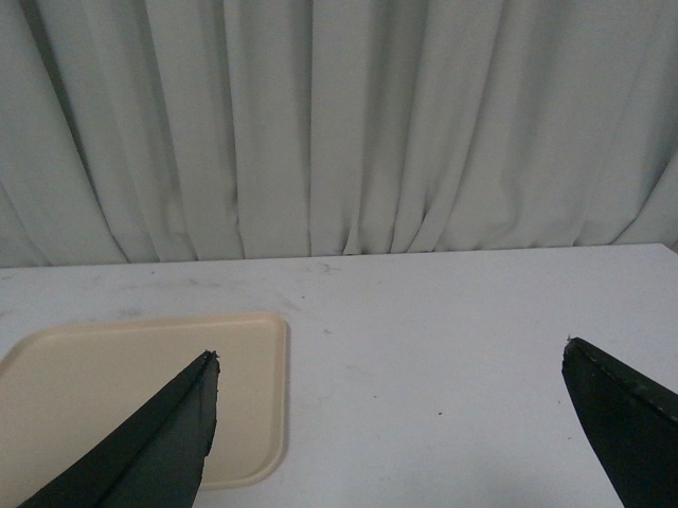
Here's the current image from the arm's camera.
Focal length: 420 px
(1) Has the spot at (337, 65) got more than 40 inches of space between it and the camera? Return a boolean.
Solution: False
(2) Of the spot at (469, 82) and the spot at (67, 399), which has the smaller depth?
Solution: The spot at (67, 399).
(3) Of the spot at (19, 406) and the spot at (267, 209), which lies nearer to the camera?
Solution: The spot at (19, 406).
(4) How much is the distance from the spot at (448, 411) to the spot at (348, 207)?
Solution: 11.7 inches.
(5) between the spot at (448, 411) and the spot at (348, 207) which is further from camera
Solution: The spot at (348, 207).
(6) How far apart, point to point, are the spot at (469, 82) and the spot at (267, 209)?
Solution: 11.7 inches.
